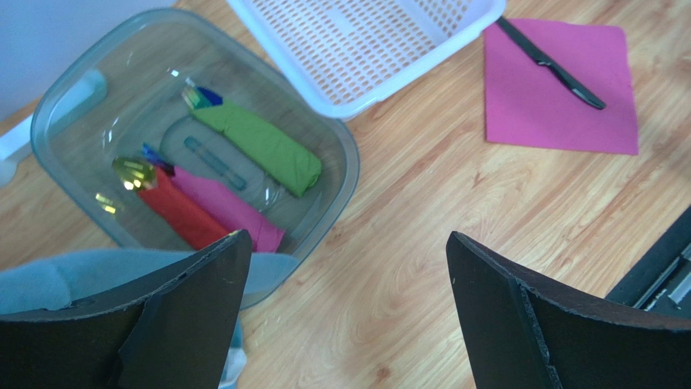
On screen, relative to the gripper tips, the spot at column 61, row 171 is higher.
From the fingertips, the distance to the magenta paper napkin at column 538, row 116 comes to 0.431 m.
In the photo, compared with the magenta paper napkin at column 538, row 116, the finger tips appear lower.
